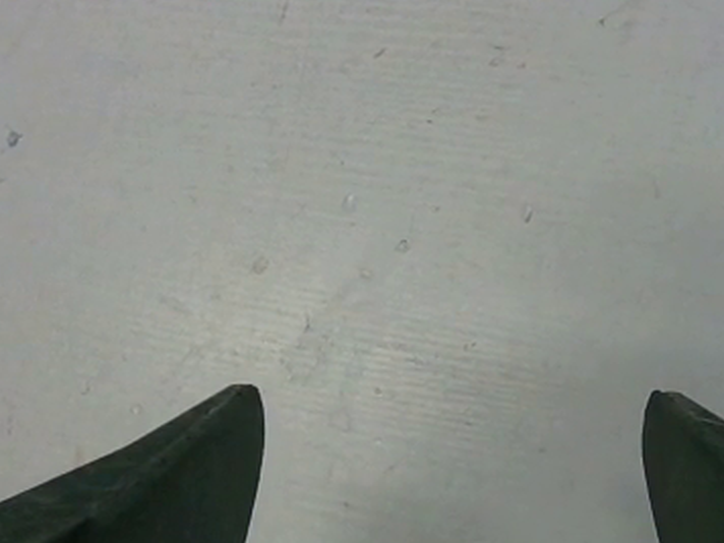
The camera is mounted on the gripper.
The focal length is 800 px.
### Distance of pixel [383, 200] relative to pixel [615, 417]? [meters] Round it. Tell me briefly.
Roughly 0.09 m.

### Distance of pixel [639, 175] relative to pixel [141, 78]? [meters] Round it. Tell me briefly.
Roughly 0.16 m.

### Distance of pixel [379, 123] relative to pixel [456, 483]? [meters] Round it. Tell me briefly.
Roughly 0.11 m.

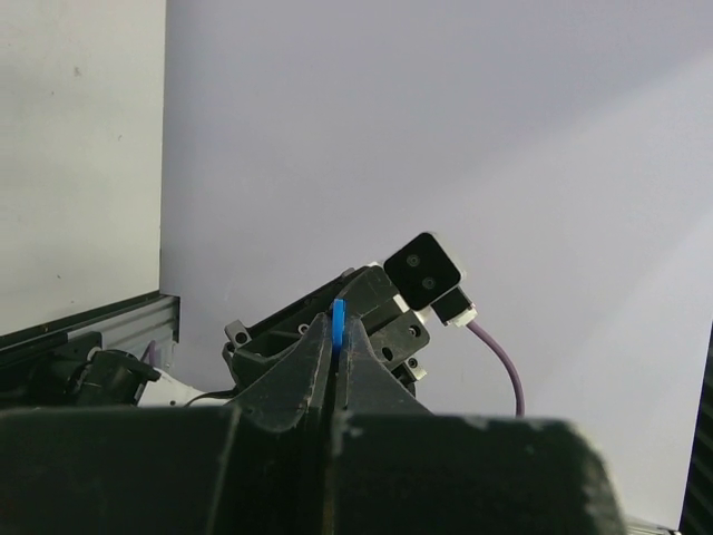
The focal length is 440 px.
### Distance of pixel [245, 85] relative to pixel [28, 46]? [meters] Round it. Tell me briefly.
Roughly 0.33 m.

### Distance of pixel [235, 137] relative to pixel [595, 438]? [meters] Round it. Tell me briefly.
Roughly 0.80 m.

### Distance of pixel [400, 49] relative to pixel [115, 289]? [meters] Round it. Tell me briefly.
Roughly 0.59 m.

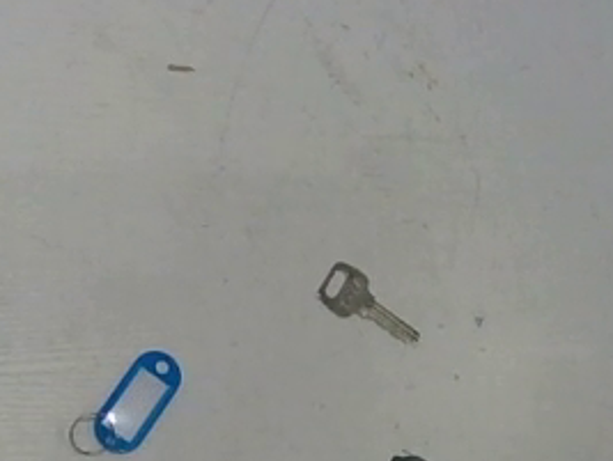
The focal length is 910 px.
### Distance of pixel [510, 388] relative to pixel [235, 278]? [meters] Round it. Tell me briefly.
Roughly 0.14 m.

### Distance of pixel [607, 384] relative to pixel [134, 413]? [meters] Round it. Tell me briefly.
Roughly 0.24 m.

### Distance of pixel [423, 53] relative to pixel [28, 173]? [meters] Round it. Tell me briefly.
Roughly 0.21 m.

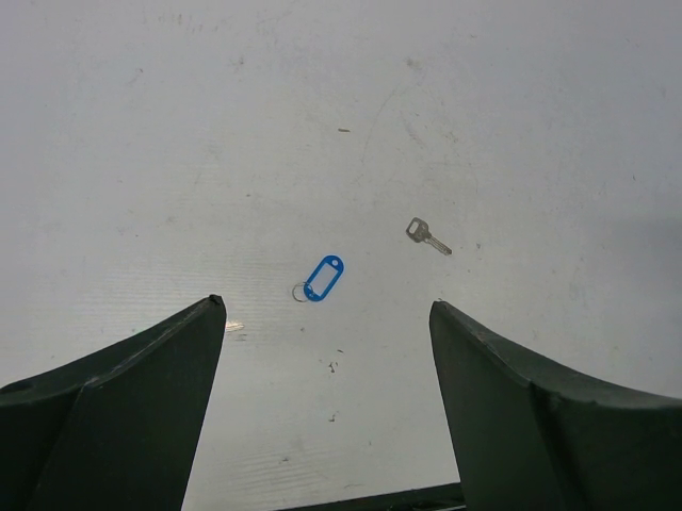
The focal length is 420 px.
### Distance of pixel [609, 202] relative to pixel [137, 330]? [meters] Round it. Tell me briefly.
Roughly 0.53 m.

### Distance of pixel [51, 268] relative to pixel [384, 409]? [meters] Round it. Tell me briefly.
Roughly 0.30 m.

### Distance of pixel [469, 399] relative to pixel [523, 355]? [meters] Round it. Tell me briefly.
Roughly 0.02 m.

